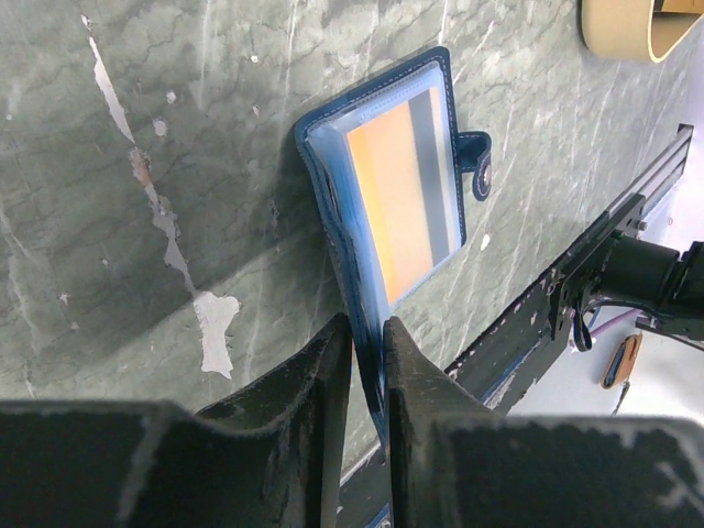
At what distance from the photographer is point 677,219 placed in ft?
2.153

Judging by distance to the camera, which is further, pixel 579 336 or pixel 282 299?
pixel 579 336

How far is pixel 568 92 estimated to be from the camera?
30.2cm

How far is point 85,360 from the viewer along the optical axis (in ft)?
0.462

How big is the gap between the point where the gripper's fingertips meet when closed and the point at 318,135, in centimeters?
6.5

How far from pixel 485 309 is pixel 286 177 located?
0.650 feet

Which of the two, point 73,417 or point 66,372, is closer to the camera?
point 73,417

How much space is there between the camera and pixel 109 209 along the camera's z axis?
13.2 cm

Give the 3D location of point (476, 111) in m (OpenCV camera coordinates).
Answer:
(0.064, -0.077, 0.237)

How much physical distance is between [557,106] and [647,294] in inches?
8.34

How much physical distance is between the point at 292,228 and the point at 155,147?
0.057 m

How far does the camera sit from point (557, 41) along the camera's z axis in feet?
0.889

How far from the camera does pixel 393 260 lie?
208mm

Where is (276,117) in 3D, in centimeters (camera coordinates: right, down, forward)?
(-2.4, -4.8, 15.9)

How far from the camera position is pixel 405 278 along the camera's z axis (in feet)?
0.721

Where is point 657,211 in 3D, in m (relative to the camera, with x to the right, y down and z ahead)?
(0.394, -0.068, 0.582)

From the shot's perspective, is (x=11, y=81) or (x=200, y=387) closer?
(x=11, y=81)

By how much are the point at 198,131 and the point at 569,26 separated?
0.243 meters

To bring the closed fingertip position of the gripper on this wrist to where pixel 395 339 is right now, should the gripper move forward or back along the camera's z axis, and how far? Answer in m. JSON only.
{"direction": "back", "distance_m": 0.031}

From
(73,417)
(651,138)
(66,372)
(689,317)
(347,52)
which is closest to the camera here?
(73,417)

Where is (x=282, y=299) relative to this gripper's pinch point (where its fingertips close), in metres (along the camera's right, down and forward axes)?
(-0.031, -0.005, 0.037)

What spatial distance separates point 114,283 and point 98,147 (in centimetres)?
3.8

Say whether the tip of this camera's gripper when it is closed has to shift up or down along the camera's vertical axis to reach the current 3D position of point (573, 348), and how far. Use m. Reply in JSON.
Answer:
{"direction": "down", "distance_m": 0.073}

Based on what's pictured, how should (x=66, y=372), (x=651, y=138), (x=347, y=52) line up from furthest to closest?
(x=651, y=138)
(x=347, y=52)
(x=66, y=372)

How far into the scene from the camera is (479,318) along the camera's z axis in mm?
315

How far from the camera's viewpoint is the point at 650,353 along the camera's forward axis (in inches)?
33.98

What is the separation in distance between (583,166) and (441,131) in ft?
0.699
